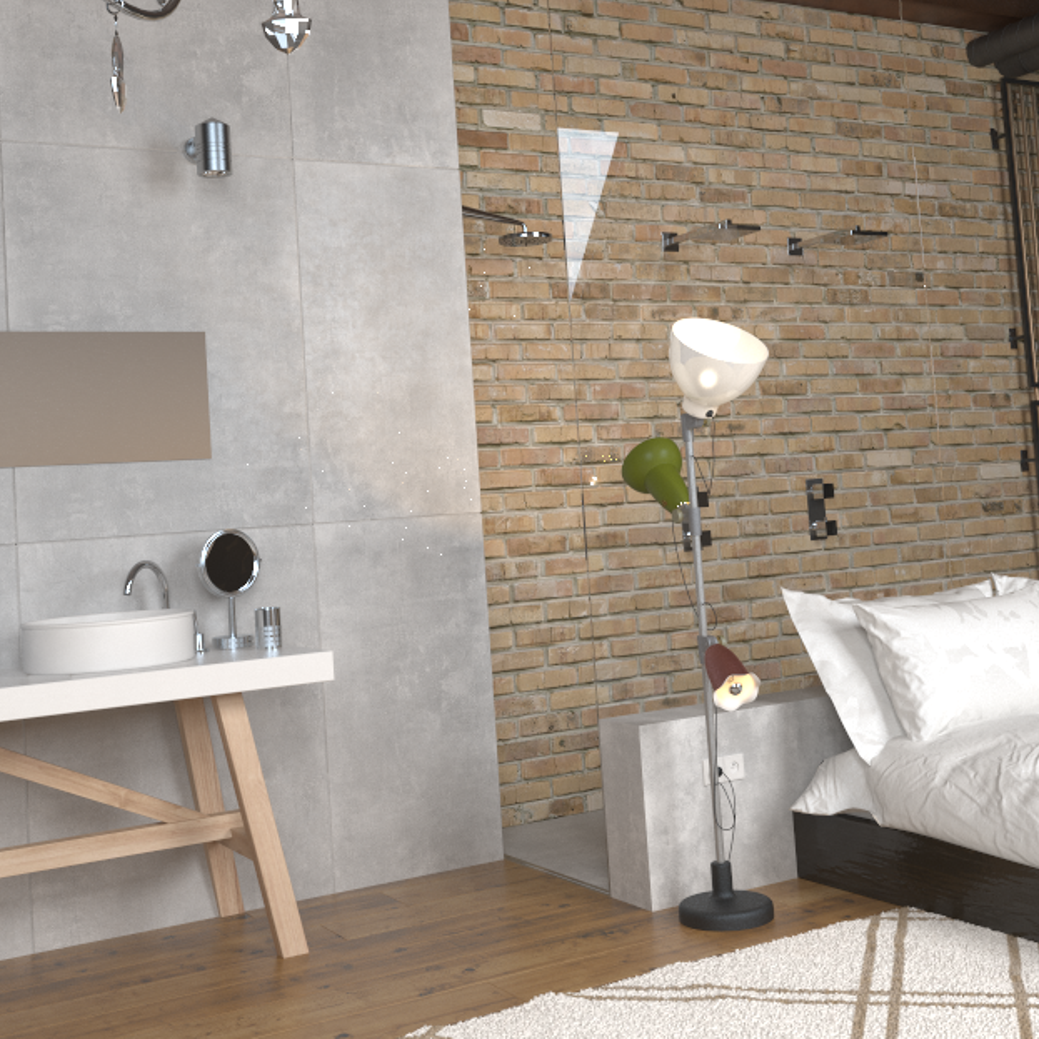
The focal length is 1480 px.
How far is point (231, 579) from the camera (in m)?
4.184
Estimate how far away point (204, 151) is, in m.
4.289
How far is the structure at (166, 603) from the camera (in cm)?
412.0
